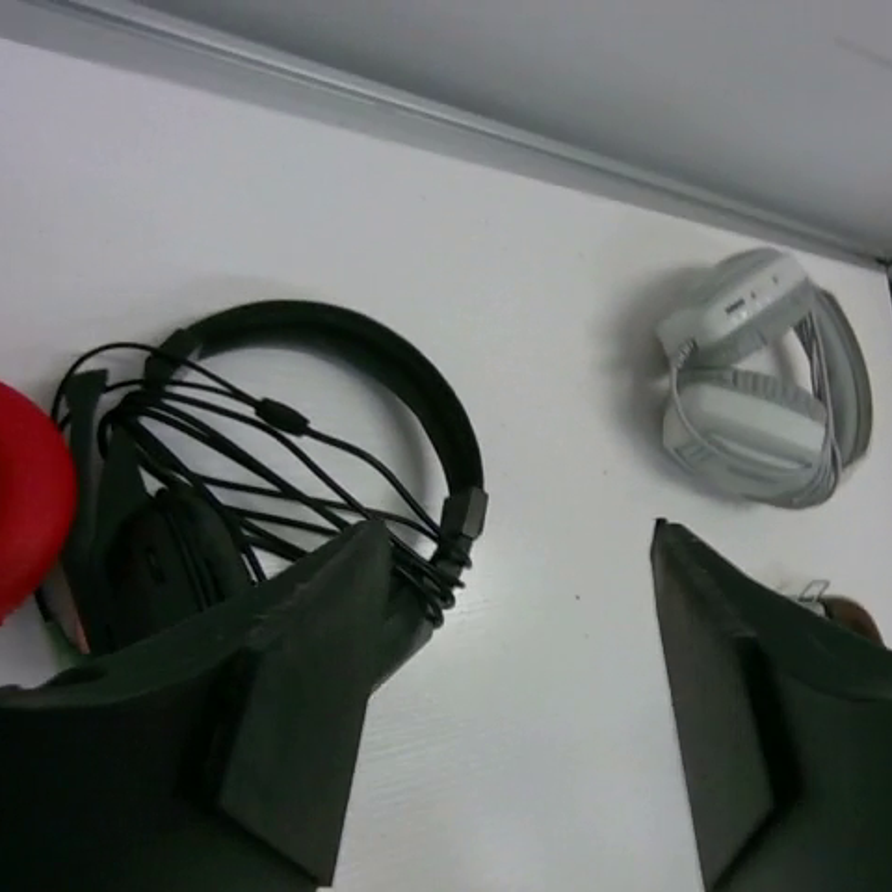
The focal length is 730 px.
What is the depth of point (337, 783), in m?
0.11
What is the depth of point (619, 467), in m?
0.48
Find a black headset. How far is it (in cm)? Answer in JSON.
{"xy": [149, 558], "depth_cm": 25.2}
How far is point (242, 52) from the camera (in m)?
0.39
